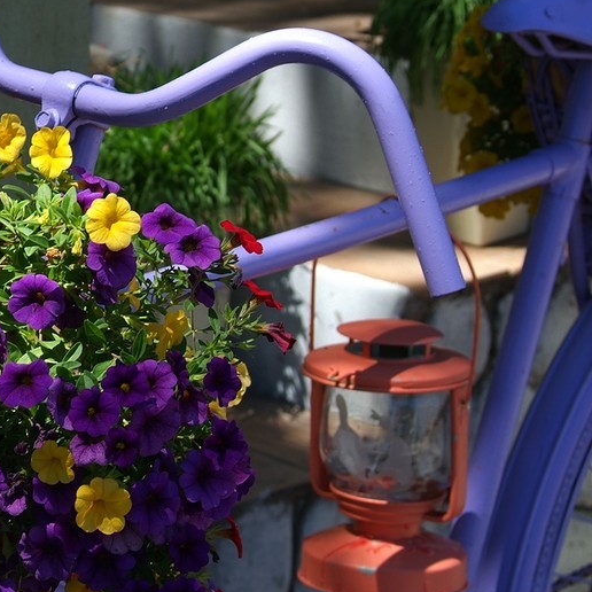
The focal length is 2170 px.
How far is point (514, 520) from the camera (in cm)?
210.0
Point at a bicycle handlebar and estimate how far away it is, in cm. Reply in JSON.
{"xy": [171, 95], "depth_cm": 163.9}
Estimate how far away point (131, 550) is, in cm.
152.1
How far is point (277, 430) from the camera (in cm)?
275.4
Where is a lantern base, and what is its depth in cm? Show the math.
Pixel: (383, 566)
Endpoints: (302, 560), (464, 573)
Size in pixels = √((464 − 302)² + (573 − 560)²) = 163 px
Real size ≈ 15.0 cm
Depth = focal length × real size ÷ size in pixels = 2170 × 15.0 ÷ 163 = 199.7 cm
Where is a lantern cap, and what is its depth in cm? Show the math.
Pixel: (389, 359)
Endpoints: (306, 356), (468, 361)
Size in pixels = √((468 − 306)² + (361 − 356)²) = 162 px
Real size ≈ 14.7 cm
Depth = focal length × real size ÷ size in pixels = 2170 × 14.7 ÷ 162 = 196.9 cm
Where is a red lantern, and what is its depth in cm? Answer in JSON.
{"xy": [388, 462], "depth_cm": 207.9}
